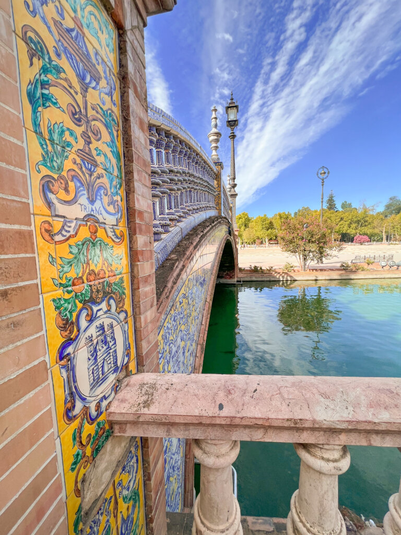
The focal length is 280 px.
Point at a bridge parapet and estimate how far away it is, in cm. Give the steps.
Position in the image: (178, 182)
Edges: (165, 258), (169, 115)
Span in pixels = √((169 - 165)² + (258 - 115)²) = 143 px
Actual span ≈ 105.0 cm
Distance from the camera = focal length · actual span / span in pixels = 280 · 105.0 / 143 = 205.6 cm
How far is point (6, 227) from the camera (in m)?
0.641
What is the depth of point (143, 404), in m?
0.866
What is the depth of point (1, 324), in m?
0.631
